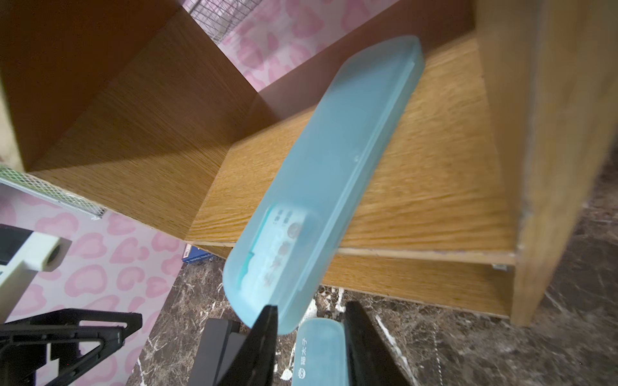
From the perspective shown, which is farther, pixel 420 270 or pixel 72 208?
pixel 72 208

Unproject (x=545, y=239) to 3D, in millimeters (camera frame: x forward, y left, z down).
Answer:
(70, -78, 14)

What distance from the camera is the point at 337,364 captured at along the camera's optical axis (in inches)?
9.79

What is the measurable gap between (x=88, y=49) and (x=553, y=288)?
48.1cm

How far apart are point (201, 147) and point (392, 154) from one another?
0.258m

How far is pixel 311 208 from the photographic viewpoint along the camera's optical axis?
5.27 inches

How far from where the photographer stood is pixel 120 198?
0.744 ft

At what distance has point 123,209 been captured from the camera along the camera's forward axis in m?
0.228

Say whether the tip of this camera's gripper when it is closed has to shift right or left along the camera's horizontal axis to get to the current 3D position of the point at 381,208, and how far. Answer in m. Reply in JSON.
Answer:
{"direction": "right", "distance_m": 0.043}

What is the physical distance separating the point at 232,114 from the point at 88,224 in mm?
496

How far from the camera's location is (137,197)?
0.238m

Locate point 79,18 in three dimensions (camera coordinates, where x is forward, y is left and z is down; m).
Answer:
(0.210, 0.221, -0.159)

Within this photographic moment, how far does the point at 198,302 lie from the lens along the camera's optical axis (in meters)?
0.491

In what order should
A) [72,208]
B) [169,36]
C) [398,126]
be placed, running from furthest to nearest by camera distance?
[72,208], [169,36], [398,126]

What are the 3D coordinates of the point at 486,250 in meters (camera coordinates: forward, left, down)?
(0.088, -0.074, 0.022)

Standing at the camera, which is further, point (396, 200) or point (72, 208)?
point (72, 208)

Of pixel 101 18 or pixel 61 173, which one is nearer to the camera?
pixel 61 173

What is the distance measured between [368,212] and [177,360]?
52.6 centimetres

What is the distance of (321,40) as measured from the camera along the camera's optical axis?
1.546 ft

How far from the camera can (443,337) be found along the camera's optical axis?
215 mm

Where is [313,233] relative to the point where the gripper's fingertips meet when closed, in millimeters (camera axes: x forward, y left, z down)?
(28, -4, -30)

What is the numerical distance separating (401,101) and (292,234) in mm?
110

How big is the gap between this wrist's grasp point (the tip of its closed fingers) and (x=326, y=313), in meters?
0.229

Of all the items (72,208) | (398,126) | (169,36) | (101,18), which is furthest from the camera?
(72,208)

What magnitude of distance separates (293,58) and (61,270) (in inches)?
27.67

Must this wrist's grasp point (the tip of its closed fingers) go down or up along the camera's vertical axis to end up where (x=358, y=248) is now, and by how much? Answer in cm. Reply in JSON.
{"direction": "up", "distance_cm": 2.1}

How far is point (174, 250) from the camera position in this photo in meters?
0.662
